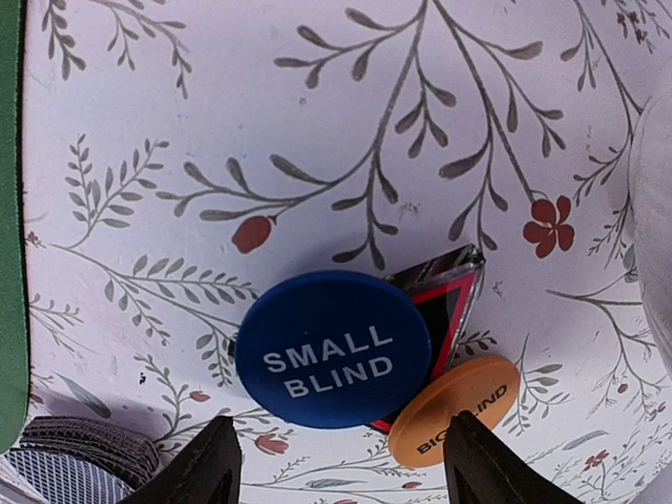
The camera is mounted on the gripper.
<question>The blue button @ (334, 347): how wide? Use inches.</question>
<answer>I'd say 1.8 inches.</answer>
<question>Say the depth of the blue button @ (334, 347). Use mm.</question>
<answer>Somewhere near 80 millimetres.</answer>
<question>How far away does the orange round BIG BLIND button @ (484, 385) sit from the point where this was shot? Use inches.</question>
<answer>Looks like 3.8 inches.</answer>
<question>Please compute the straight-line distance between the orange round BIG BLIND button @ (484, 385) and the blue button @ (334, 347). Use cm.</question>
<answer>5.1 centimetres</answer>
